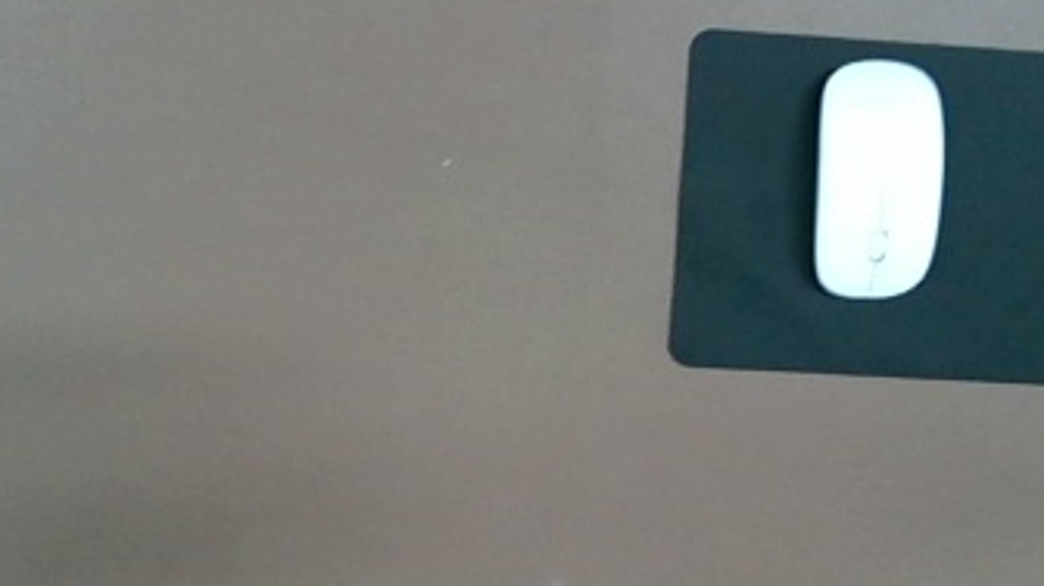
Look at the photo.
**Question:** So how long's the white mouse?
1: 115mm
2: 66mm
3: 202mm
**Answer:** 1

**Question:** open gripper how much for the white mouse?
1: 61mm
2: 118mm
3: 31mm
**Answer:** 1

